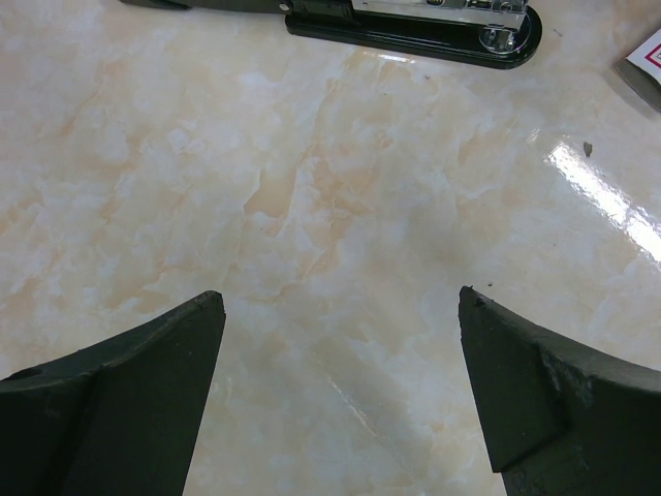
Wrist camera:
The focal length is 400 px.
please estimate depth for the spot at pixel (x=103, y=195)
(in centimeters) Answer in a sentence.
From where the picture was taken, the spot at pixel (x=103, y=195) is about 28.6 cm away.
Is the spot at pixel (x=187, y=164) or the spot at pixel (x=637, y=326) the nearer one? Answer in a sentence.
Looking at the spot at pixel (x=187, y=164) and the spot at pixel (x=637, y=326), the camera sits closer to the spot at pixel (x=637, y=326).
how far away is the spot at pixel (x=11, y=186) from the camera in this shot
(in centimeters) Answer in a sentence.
The estimated depth of the spot at pixel (x=11, y=186) from the camera is 30.3 cm.
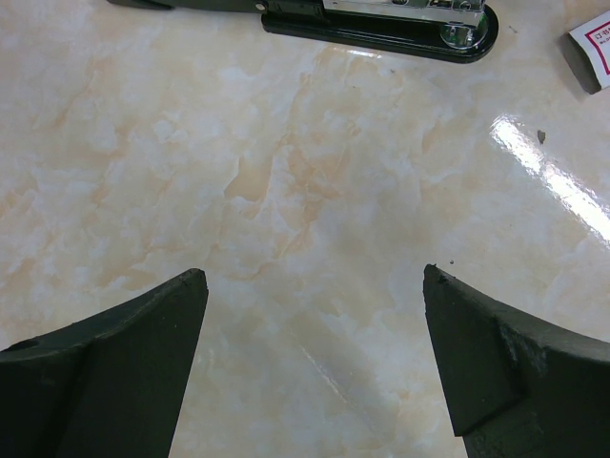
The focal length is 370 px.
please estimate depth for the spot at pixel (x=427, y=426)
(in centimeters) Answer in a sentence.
From where the picture was taken, the spot at pixel (x=427, y=426) is about 23.1 cm away.
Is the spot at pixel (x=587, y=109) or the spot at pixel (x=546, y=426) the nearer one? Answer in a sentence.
Looking at the spot at pixel (x=587, y=109) and the spot at pixel (x=546, y=426), the camera sits closer to the spot at pixel (x=546, y=426).
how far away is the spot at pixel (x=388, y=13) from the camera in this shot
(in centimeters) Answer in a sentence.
The estimated depth of the spot at pixel (x=388, y=13) from the camera is 22.5 cm.
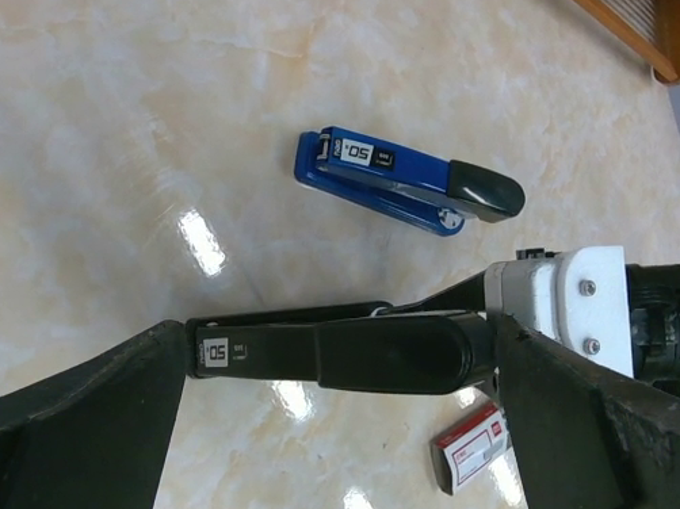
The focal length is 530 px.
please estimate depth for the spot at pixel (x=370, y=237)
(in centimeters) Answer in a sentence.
From where the picture was taken, the spot at pixel (x=370, y=237) is about 36.4 cm away.
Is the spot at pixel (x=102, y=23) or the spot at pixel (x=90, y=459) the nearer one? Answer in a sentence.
Looking at the spot at pixel (x=102, y=23) and the spot at pixel (x=90, y=459), the camera sits closer to the spot at pixel (x=90, y=459).
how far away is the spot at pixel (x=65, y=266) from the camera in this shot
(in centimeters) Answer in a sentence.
The estimated depth of the spot at pixel (x=65, y=266) from the camera is 24.8 cm.
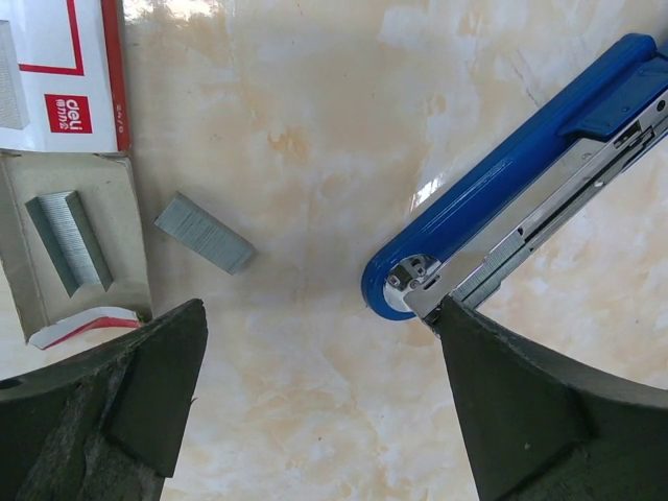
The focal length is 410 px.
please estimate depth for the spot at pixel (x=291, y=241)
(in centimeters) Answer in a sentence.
From where the picture was taken, the spot at pixel (x=291, y=241) is about 16.2 cm away.
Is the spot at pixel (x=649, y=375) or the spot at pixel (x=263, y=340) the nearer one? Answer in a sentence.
Looking at the spot at pixel (x=649, y=375) and the spot at pixel (x=263, y=340), the camera sits closer to the spot at pixel (x=263, y=340).
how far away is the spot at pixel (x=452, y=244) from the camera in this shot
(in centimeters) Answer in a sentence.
The estimated depth of the spot at pixel (x=452, y=244) from the camera is 17.0 cm.
